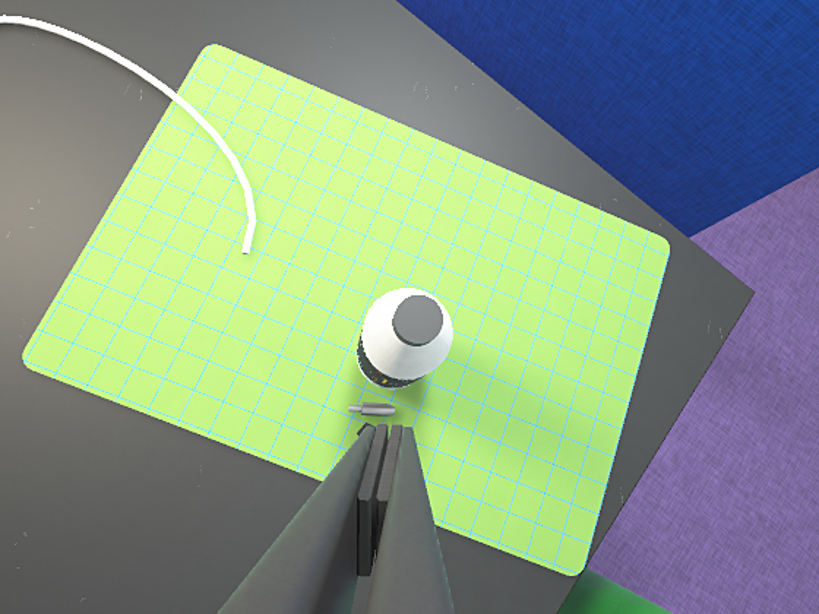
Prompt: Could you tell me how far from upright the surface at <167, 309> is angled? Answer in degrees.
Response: About 90°

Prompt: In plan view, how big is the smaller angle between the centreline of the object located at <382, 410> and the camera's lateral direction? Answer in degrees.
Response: About 4°

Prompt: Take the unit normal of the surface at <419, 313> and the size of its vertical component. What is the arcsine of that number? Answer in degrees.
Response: About 90°

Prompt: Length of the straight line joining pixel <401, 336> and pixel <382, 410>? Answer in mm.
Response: About 160 millimetres

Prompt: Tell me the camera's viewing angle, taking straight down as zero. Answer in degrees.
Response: About 14°

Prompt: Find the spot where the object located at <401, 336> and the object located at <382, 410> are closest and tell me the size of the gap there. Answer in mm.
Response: About 12 millimetres

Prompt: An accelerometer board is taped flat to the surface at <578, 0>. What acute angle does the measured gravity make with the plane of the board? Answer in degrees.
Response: About 0°

